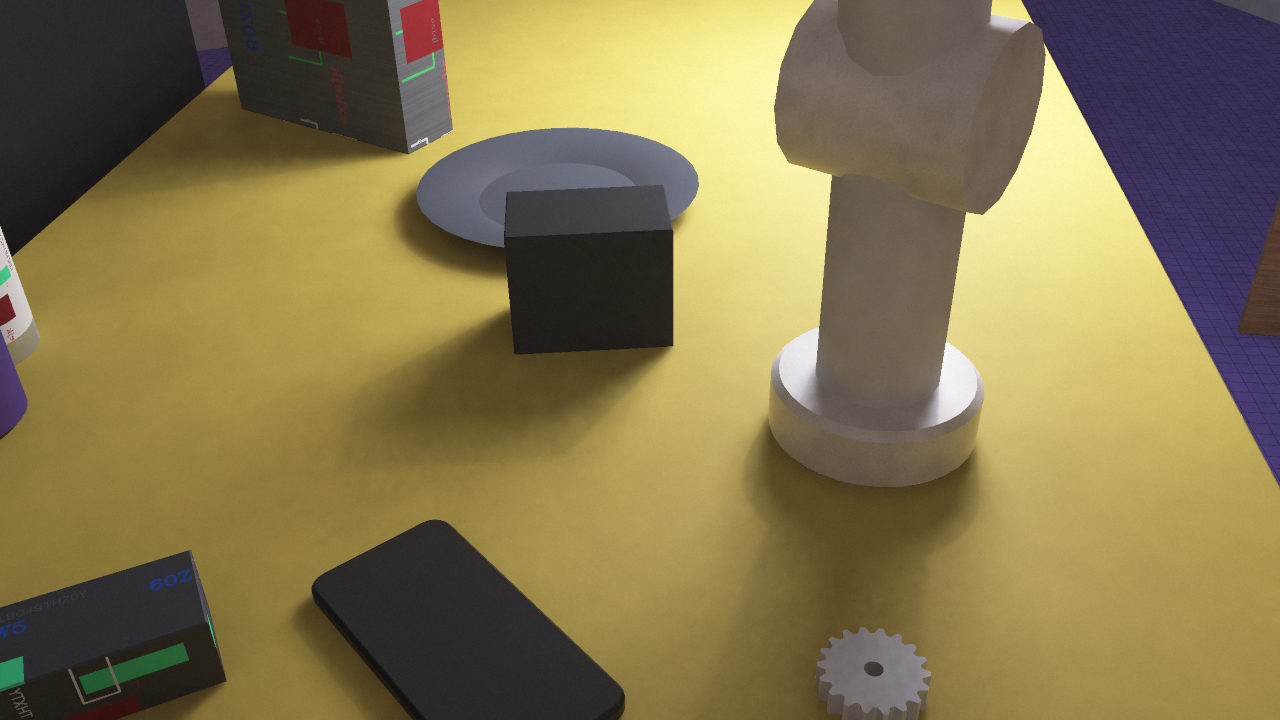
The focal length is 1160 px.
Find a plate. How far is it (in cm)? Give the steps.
Pixel: (545, 163)
Edges: (418, 203), (687, 161)
Apparent size = √((687 − 418)² + (203 − 161)²) = 272 px
Real size ≈ 20.0 cm
Depth = focal length × real size ÷ apparent size = 1160 × 20.0 ÷ 272 = 85.3 cm
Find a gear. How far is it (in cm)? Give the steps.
Pixel: (872, 677)
Edges: (816, 673), (930, 673)
Apparent size = 930 − 816 = 114 px
Real size ≈ 4.5 cm
Depth = focal length × real size ÷ apparent size = 1160 × 4.5 ÷ 114 = 45.8 cm
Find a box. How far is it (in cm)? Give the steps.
Pixel: (589, 269)
Edges: (507, 273), (672, 265)
Apparent size = √((672 − 507)² + (273 − 265)²) = 165 px
Real size ≈ 9.2 cm
Depth = focal length × real size ÷ apparent size = 1160 × 9.2 ÷ 165 = 64.7 cm
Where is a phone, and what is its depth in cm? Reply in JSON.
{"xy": [459, 635], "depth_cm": 48.4}
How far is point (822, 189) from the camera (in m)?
0.85
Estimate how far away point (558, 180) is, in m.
0.86
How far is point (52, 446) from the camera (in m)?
0.61
